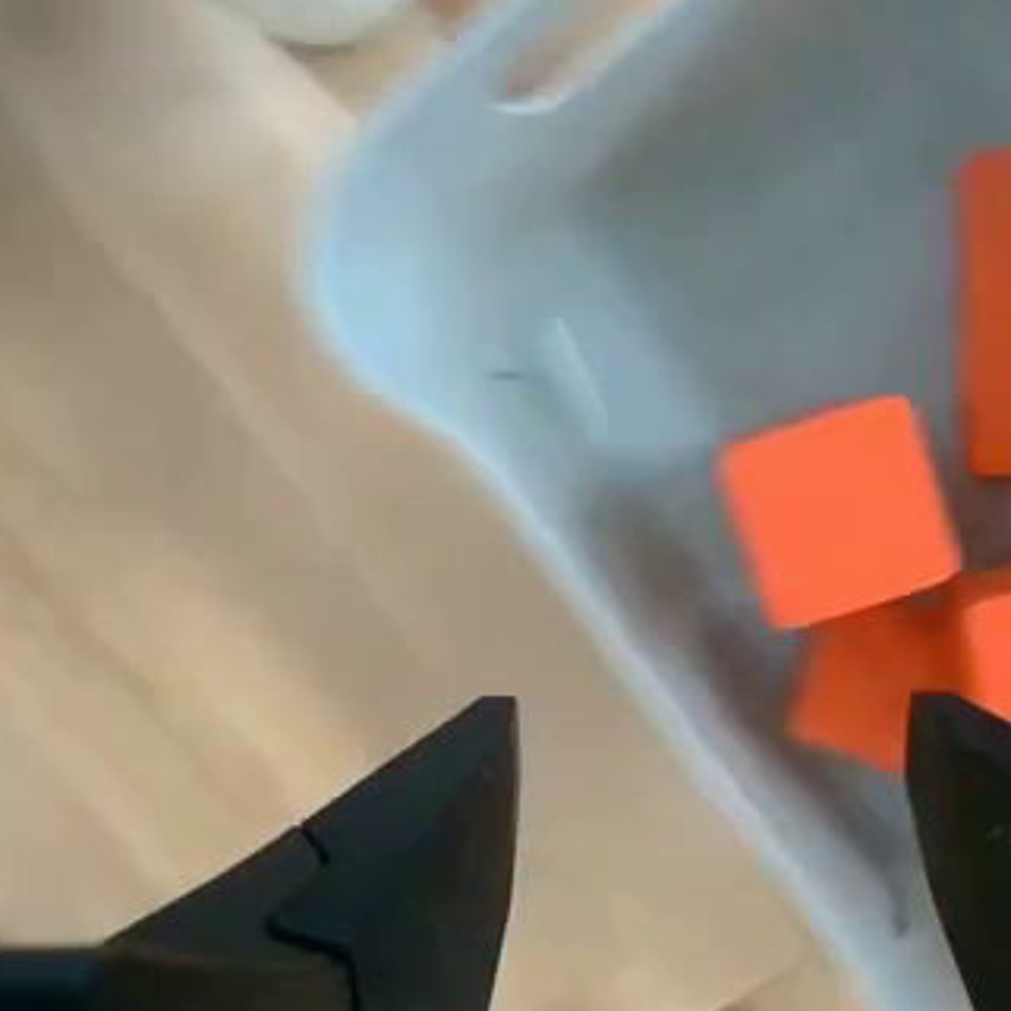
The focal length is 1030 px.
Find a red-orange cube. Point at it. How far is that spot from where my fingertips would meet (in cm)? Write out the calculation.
Where the fingertips would meet: pixel (723, 736), depth ≈ 10.9 cm
Red-orange cube: pixel (829, 480), depth ≈ 15.4 cm
Ahead = object depth - fingertip depth = 15.4 - 10.9 = 4.5 cm
Right of the fingertips ≈ 2.0 cm
Down from the fingertips ≈ -3.1 cm
Straight-line distance = √(ahead² + right² + down²) = √(4.5² + 2.0² + (-3.1)²) = 5.8 cm
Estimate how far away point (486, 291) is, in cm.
20.5
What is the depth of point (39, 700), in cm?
24.6
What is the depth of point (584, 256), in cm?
21.1
